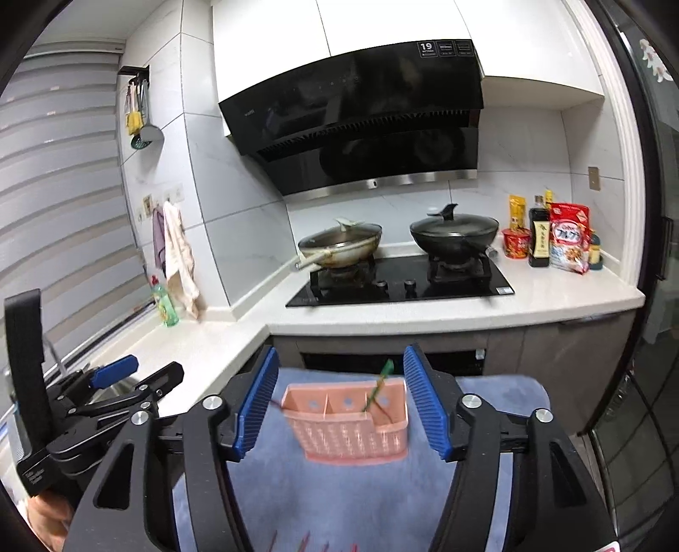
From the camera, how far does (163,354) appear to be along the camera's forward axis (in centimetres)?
72.9

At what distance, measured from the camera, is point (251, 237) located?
3.282 feet

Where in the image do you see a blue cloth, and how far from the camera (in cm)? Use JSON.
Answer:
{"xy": [297, 488], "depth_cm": 34.8}

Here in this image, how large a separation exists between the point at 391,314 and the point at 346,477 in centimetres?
46.7

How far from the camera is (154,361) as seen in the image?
68.7cm

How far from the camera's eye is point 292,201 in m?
1.221

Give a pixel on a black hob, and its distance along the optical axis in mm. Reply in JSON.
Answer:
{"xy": [399, 285], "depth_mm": 899}

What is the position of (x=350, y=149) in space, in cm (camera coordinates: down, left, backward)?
(-53.9, -3.5, -94.7)

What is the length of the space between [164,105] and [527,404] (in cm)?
136.4

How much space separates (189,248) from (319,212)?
25.81 inches

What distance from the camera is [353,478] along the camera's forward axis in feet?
1.175

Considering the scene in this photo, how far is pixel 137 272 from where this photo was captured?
35.26 inches

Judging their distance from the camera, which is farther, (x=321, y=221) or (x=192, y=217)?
(x=321, y=221)

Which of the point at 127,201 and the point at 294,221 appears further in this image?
the point at 294,221

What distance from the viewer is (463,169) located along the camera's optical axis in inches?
36.49

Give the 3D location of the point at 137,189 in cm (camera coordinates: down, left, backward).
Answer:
(-39.5, 83.7, -78.4)

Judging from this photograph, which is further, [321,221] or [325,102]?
[321,221]

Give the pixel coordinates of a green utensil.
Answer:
(378, 391)

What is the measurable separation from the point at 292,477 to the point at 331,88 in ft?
3.318

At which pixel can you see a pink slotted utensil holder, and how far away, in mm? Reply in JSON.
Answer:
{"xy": [350, 421], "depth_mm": 331}

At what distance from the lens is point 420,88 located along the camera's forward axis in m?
0.614
